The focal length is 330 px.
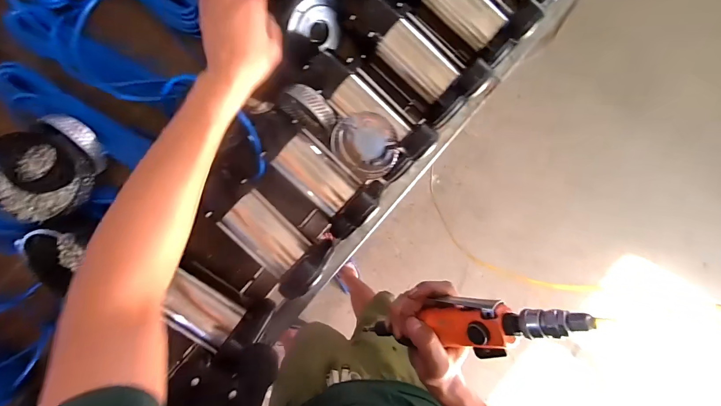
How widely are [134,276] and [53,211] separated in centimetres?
34.5

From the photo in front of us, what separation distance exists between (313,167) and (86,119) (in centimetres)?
37.3

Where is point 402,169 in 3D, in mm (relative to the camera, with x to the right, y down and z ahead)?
(69, -56, 546)

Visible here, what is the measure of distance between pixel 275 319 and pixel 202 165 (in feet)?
1.234

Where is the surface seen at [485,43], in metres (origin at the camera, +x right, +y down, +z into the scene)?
(0.212, -0.271, 0.561)

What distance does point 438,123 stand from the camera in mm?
574

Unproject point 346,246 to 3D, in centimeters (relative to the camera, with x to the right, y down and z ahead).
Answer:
(-2.8, 8.4, 63.5)

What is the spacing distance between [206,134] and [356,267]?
1210mm

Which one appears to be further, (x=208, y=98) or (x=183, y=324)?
(x=183, y=324)

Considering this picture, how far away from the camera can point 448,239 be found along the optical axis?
4.592 feet

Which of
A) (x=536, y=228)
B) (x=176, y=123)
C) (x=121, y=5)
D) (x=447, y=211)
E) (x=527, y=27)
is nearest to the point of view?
(x=176, y=123)

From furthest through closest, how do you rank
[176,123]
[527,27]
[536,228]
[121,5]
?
[536,228] > [121,5] > [527,27] > [176,123]

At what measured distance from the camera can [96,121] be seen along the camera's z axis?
542 mm

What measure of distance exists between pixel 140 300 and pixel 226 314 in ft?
0.929

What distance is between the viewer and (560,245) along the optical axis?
1.630 m

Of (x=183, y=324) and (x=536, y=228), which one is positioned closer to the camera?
(x=183, y=324)

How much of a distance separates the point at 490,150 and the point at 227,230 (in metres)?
1.292

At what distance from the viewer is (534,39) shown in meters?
0.660

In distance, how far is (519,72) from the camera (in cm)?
142.8

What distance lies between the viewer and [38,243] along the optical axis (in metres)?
0.506

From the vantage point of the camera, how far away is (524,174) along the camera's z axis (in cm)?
160.5

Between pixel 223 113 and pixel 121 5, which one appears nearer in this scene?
pixel 223 113

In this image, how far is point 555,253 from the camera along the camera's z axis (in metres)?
1.628
